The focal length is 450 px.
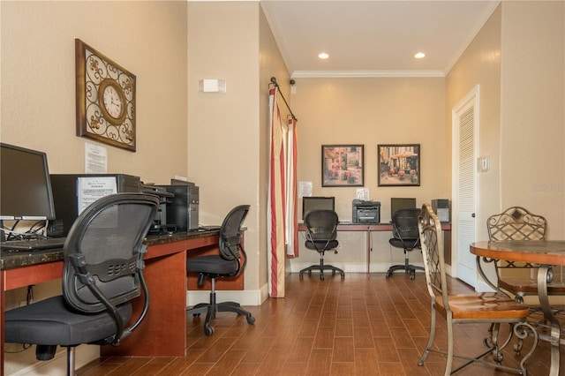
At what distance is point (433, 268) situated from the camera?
256 cm

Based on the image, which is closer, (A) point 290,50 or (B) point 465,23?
(B) point 465,23

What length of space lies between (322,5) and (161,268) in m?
3.35

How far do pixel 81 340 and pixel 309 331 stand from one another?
215cm

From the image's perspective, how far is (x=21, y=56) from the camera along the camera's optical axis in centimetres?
224

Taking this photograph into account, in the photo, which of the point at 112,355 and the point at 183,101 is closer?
the point at 112,355

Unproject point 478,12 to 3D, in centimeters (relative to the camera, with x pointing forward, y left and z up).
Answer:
(494, -214, 191)

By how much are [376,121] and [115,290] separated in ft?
19.3

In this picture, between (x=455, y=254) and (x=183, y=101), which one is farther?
(x=455, y=254)

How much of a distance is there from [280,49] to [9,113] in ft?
14.0

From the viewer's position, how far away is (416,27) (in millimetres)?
5402

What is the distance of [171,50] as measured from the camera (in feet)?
13.6

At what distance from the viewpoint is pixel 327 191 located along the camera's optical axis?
23.2 ft

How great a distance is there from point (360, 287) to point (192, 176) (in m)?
2.51

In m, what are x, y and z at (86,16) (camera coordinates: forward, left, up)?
(2.80, 1.22, 1.06)

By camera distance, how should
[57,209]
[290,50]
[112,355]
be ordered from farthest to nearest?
[290,50] > [112,355] > [57,209]

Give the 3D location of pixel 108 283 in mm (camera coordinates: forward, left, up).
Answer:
(1772, 684, -376)

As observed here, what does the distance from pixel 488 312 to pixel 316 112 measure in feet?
17.0

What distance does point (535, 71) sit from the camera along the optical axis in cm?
444

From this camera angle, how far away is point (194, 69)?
4578 millimetres

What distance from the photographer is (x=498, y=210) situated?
14.8 ft

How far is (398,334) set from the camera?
3393 millimetres

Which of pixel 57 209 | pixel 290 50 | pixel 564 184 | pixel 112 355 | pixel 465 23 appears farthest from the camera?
pixel 290 50
